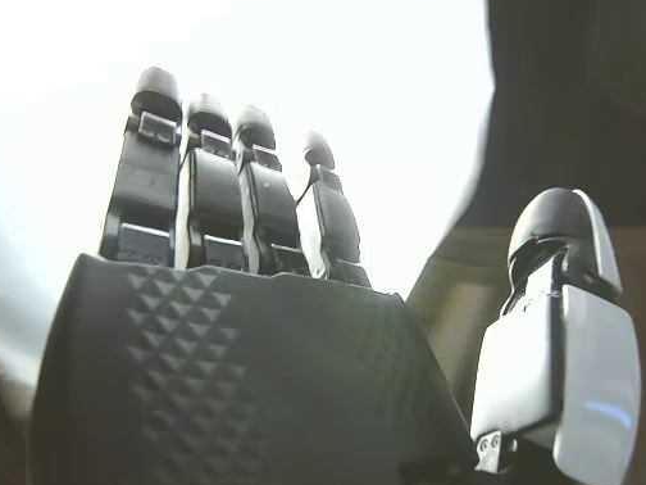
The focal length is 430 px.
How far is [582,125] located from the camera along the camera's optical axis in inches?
36.93

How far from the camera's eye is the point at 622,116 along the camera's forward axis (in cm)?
89.8

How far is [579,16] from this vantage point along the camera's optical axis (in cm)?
79.3

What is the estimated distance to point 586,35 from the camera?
811 millimetres

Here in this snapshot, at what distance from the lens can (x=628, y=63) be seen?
823mm

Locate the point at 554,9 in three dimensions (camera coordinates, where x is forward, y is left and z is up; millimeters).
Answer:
(796, -451, 457)

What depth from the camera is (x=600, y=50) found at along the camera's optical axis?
822 millimetres

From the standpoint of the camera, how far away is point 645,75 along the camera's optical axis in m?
0.828

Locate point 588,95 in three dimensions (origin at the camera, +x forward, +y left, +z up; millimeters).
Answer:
(889, -586, 326)

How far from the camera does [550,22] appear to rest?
2.663 ft

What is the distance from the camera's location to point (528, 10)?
80.8 centimetres
